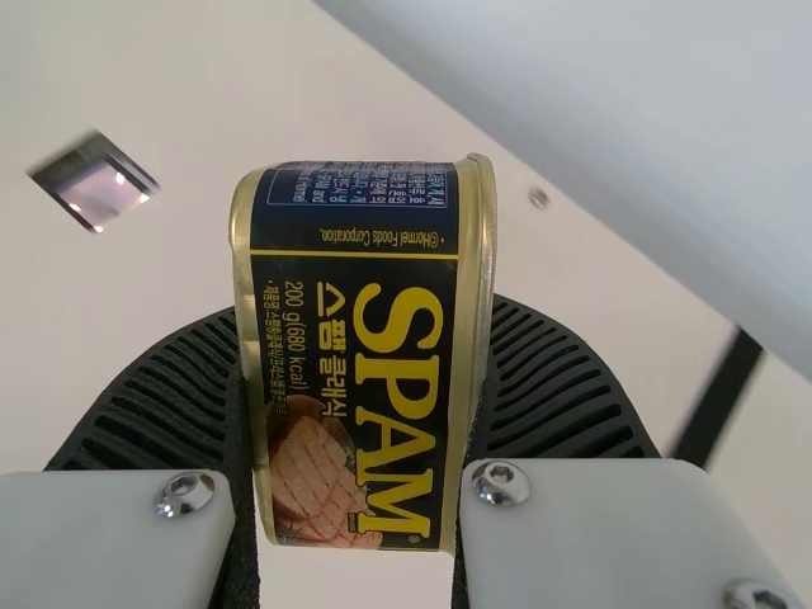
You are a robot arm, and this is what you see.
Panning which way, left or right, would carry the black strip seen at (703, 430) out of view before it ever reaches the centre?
Left

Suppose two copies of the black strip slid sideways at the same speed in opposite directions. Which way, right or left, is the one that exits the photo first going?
Right

